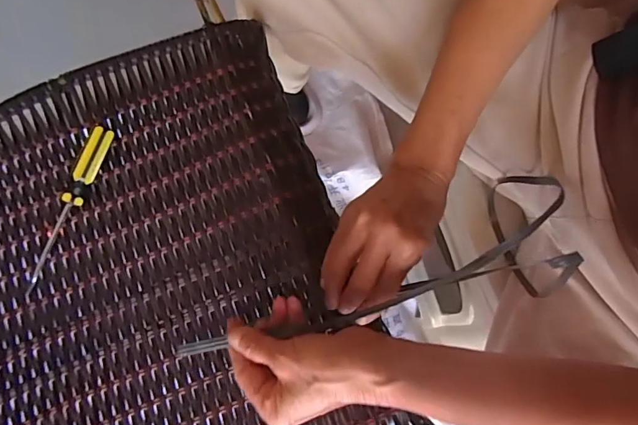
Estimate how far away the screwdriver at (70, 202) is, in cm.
37.8
